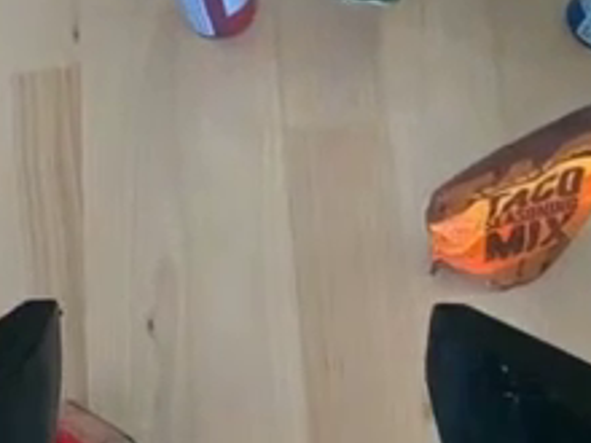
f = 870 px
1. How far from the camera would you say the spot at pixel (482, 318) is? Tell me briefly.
Somewhere near 10.3 cm.
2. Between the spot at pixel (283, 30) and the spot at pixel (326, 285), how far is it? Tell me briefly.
~12.0 cm
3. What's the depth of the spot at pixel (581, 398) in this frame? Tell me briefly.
About 8.3 cm.
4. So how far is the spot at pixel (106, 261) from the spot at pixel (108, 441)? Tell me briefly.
It comes to 8.4 cm.
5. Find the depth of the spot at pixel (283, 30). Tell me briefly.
Depth: 40.6 cm.
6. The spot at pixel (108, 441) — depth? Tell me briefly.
That's 34.0 cm.
